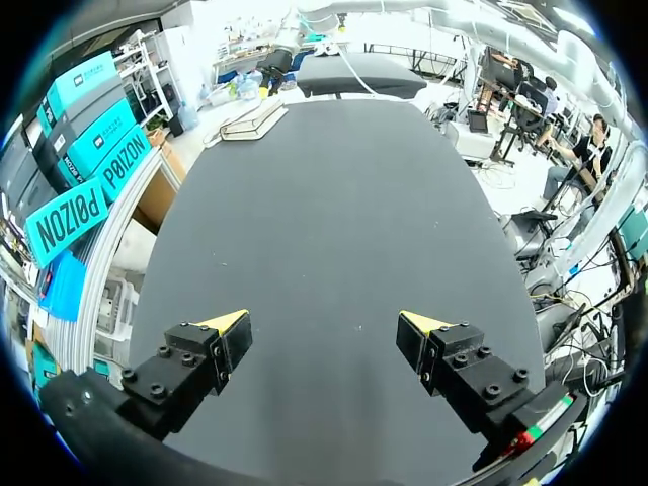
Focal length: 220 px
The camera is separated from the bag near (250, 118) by 48.0cm.
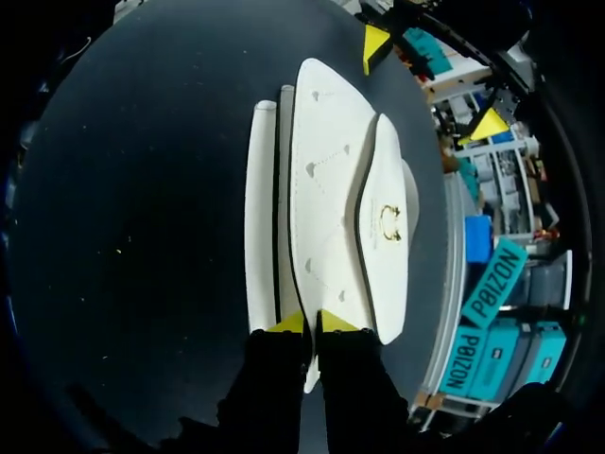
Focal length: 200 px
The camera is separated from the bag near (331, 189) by 11.1cm.
